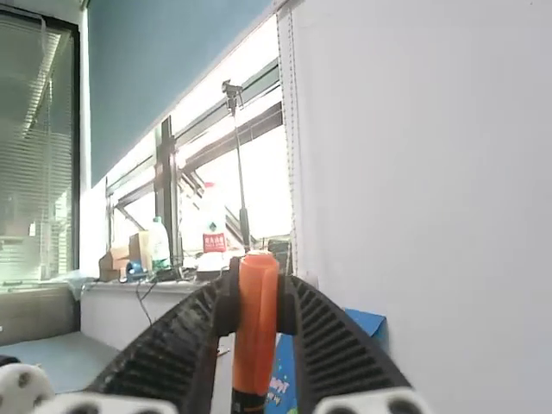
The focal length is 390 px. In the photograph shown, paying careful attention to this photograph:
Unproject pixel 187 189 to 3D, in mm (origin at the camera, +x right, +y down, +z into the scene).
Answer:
(-389, -72, 1561)

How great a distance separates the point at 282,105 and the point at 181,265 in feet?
2.391

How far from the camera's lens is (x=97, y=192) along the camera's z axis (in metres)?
2.610

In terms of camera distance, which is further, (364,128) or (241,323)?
(364,128)

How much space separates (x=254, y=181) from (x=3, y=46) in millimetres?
2547

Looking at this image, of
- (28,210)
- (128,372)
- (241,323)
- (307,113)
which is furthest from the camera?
(28,210)

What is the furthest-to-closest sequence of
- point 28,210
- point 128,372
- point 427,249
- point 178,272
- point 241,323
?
point 28,210 → point 178,272 → point 427,249 → point 241,323 → point 128,372

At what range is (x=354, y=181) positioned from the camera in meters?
0.619

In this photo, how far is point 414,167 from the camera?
53.5cm

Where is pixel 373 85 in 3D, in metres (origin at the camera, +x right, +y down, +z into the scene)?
(0.138, -0.190, 0.608)

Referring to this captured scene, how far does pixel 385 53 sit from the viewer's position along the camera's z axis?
1.950 ft

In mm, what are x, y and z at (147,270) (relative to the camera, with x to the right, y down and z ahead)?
(-520, 240, 1483)

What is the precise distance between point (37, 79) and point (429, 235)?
3.000 meters

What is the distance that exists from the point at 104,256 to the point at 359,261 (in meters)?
1.622

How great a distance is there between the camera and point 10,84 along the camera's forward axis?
2.575 metres

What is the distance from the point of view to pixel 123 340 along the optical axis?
1.569 meters

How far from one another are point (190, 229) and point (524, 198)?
131.1 centimetres

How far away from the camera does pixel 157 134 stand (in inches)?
69.70

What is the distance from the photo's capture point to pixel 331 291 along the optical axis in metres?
0.644

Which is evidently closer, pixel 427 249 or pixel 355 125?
pixel 427 249

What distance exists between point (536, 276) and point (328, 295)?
1.039ft

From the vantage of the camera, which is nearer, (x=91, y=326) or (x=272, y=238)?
(x=272, y=238)

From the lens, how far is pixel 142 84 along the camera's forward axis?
1.659m
